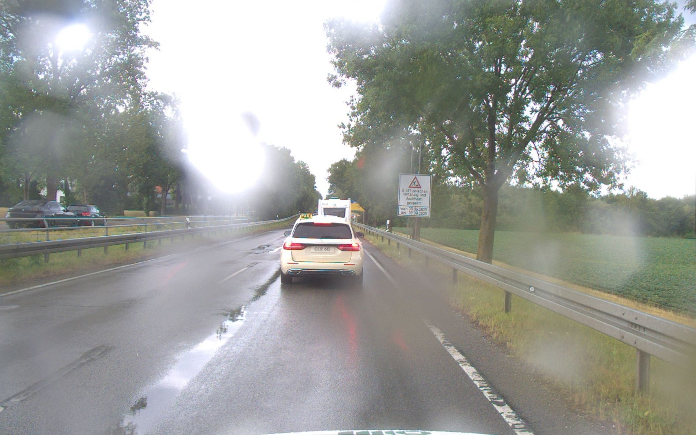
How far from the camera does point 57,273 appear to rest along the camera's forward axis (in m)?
14.0

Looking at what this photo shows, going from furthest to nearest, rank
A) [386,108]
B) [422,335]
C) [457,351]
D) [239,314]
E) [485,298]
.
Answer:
[386,108] → [485,298] → [239,314] → [422,335] → [457,351]

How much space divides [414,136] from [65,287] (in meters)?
29.3

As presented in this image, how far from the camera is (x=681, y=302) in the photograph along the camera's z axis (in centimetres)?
2065

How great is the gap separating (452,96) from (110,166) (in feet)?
167

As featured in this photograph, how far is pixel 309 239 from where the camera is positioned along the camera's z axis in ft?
39.8

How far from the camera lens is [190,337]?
7296 millimetres

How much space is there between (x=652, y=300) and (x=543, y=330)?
15.7m

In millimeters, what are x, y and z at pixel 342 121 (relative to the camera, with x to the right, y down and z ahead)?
(-857, -6529, 43280)

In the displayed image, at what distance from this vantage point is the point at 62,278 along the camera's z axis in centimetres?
1421

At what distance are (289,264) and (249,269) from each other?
4542mm

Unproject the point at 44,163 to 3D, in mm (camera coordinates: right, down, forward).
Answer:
(-25051, -3890, 47389)

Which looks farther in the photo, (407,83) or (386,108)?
(407,83)

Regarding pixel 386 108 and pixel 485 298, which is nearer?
pixel 485 298

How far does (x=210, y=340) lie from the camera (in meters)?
7.10

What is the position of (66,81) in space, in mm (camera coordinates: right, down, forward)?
(-23928, -10536, 48729)

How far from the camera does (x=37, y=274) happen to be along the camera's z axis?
13405mm

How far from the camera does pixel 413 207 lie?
3602 cm

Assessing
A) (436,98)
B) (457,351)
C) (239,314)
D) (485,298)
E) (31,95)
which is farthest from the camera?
(31,95)

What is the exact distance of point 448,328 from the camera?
8127 mm

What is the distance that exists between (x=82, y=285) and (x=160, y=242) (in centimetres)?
1295

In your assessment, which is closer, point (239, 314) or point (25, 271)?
point (239, 314)

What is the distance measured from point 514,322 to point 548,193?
18.6 meters
